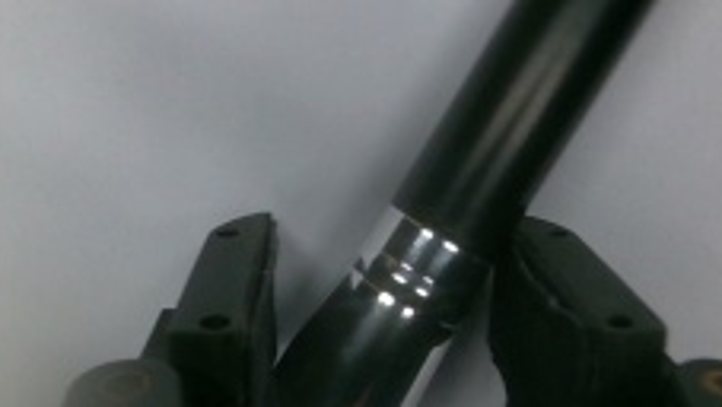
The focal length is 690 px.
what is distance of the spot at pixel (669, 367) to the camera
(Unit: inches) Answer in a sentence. The scene depth at the spot at pixel (669, 367) is 2.7 in.
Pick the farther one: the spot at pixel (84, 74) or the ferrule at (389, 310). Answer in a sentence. Checking the spot at pixel (84, 74) against the ferrule at (389, 310), the farther from the camera turns out to be the spot at pixel (84, 74).
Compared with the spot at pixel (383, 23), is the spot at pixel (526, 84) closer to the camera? Yes
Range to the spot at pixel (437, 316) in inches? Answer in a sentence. The spot at pixel (437, 316) lies at roughly 3.2 in from the camera.
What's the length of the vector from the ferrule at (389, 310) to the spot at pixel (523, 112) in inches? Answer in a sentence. distance from the ferrule at (389, 310) to the spot at pixel (523, 112) is roughly 1.1 in
